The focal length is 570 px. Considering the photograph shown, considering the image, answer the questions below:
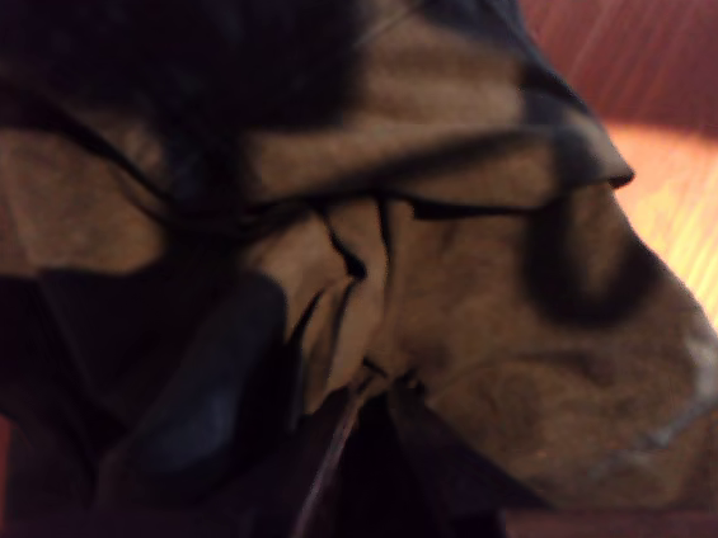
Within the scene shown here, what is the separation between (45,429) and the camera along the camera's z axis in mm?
115

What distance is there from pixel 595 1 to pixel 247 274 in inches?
4.14

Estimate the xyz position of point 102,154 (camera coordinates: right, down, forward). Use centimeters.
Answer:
(-5.4, -2.4, 12.1)

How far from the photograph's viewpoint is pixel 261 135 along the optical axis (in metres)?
0.12

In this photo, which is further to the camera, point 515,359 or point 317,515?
point 515,359

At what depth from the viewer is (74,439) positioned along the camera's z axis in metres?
0.12

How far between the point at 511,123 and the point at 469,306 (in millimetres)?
42

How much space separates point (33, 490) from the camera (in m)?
0.12

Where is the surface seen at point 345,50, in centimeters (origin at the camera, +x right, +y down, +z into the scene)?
(-0.3, -4.8, 12.8)

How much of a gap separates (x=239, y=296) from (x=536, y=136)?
7.4cm

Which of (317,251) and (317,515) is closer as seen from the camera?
(317,515)

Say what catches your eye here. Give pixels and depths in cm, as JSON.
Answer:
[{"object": "wrinkled fabric", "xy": [445, 292], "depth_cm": 13.2}]

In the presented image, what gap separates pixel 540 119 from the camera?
5.17 inches

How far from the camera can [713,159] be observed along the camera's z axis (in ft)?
0.48

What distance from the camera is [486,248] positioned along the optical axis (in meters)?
0.14

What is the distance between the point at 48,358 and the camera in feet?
0.38

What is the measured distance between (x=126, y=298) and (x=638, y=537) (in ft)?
0.33
